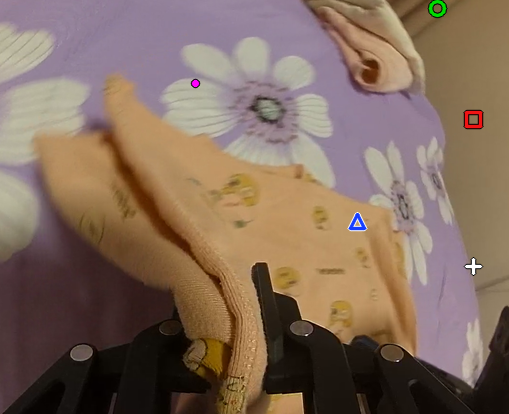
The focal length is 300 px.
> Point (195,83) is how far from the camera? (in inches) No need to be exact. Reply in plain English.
The scene depth at point (195,83) is 11 inches.
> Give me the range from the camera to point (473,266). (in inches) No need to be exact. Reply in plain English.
Measured from the camera, point (473,266) is 35 inches away.
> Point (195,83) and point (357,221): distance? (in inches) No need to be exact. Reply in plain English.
The real-world distance between point (195,83) and point (357,221) is approximately 9 inches.
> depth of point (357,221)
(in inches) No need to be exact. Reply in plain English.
Relative to the camera, point (357,221) sits at a depth of 13 inches.
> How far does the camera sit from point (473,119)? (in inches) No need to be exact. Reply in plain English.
From where the picture was taken, point (473,119) is about 37 inches away.
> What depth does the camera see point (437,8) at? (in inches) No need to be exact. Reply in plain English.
Relative to the camera, point (437,8) sits at a depth of 40 inches.
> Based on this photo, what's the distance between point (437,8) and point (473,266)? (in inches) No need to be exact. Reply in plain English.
Measured point to point, point (437,8) and point (473,266) are 48 inches apart.
